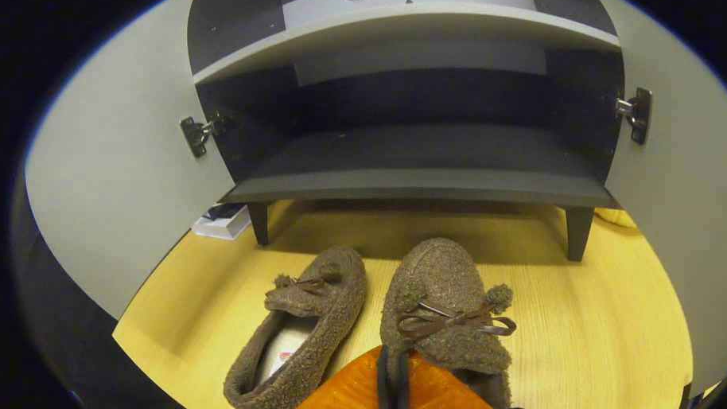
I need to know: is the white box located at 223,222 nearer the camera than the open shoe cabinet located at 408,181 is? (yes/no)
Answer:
no
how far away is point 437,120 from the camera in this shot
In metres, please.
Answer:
Looks like 0.428 m.
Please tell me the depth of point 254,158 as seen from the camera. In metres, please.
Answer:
It's 0.364 m away.
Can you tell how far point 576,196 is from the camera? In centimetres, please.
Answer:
It's roughly 17.2 cm from the lens.
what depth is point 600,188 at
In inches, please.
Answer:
Depth: 6.8 in.
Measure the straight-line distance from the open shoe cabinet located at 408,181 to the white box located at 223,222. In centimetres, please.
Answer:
I'd say 35.4 cm.
